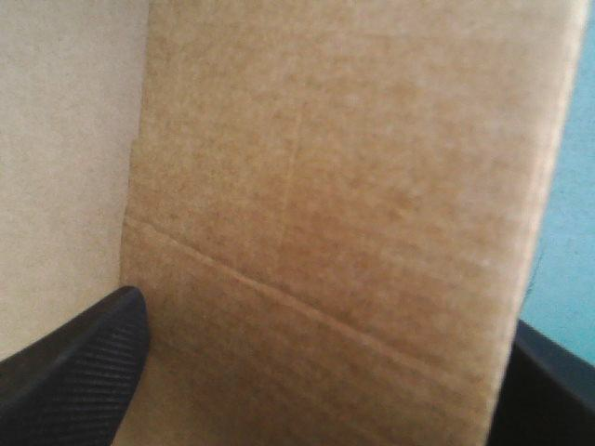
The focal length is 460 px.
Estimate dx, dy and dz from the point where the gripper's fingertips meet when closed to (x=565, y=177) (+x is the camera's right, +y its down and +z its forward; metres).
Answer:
(0.102, -0.042, 0.055)

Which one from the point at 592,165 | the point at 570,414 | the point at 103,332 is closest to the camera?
the point at 570,414

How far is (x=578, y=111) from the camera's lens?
175 mm

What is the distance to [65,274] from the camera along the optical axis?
0.167 m

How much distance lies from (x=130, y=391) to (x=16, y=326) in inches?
3.44

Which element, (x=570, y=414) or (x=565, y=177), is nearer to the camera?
(x=570, y=414)

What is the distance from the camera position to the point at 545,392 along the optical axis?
8.2 cm

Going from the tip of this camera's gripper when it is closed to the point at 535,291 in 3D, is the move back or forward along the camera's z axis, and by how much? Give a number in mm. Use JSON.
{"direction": "forward", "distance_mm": 58}

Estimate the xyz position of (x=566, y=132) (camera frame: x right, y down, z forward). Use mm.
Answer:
(103, -26, 176)

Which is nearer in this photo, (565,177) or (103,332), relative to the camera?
(103,332)

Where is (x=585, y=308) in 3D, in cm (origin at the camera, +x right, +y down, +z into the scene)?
(11.3, 4.2, 18.1)

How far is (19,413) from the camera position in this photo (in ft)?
0.225

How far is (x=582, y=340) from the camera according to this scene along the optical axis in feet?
0.597

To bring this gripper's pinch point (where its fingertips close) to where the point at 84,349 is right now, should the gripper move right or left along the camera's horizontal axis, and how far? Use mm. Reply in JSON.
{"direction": "left", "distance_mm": 42}

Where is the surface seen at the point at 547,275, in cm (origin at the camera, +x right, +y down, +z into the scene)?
(9.7, 2.9, 18.0)

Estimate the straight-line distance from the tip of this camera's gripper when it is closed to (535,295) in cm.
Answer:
10.9

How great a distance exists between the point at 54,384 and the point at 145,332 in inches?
1.62

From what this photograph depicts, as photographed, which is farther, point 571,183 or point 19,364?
point 571,183

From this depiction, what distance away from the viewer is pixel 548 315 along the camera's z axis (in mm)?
181

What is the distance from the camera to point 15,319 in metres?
0.171

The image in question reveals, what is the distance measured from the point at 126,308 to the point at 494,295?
0.260ft

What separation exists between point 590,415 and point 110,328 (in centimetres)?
9.0

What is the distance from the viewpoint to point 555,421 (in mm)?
78

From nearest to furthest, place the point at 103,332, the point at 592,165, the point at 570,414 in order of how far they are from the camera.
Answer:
1. the point at 570,414
2. the point at 103,332
3. the point at 592,165

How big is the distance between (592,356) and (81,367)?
0.611ft

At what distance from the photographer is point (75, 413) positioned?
0.087 m
